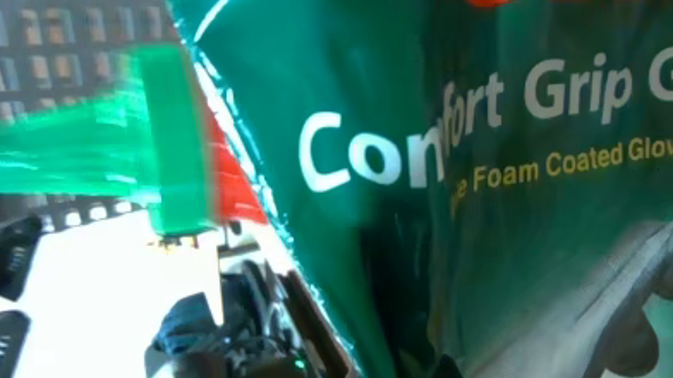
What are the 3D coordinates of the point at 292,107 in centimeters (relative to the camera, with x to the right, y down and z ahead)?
(-0.5, -1.0, 6.8)

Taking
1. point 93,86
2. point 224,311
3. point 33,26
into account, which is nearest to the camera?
point 33,26

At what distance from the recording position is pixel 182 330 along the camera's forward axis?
9.328 feet

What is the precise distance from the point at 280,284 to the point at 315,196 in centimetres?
59.6

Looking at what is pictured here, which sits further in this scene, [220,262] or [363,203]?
[220,262]

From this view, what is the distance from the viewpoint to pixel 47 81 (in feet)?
1.585

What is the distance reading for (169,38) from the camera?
509 millimetres

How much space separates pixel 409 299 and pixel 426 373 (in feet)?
0.035

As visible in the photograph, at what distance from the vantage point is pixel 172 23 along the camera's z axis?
0.503m

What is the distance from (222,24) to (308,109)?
14mm

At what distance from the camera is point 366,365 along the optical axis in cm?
7.4

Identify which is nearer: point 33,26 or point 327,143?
point 327,143

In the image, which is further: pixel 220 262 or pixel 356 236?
pixel 220 262

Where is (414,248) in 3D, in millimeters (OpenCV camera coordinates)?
(11, 8, 73)

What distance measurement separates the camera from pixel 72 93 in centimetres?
49.5

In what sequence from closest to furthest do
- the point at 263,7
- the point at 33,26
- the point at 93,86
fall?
the point at 263,7 → the point at 33,26 → the point at 93,86

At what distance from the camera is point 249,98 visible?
6.8 cm

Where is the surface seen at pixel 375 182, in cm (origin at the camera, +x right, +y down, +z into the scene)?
(0.5, -0.1, 7.1)

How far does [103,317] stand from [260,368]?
2.707m

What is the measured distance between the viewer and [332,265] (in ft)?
0.239

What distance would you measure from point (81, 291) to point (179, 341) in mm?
557

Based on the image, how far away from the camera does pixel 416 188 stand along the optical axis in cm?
7.2

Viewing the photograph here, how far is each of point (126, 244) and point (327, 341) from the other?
8.499 ft
